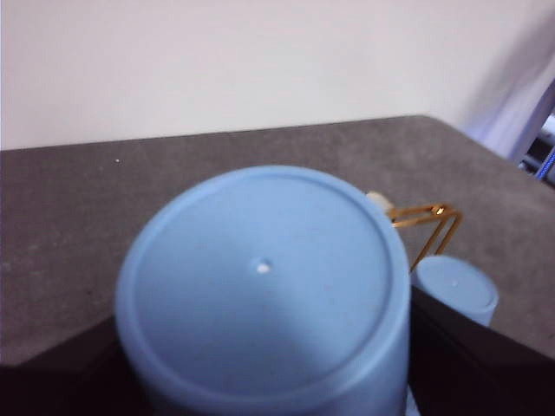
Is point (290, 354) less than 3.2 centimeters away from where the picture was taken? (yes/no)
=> No.
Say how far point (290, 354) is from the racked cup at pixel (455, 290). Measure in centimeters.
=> 24.4 centimeters.
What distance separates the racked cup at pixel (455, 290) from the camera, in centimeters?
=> 28.1 centimeters.
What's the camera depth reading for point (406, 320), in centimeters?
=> 7.8 centimeters.
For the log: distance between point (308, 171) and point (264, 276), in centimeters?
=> 3.0 centimeters.
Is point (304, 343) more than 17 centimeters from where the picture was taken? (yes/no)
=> No.
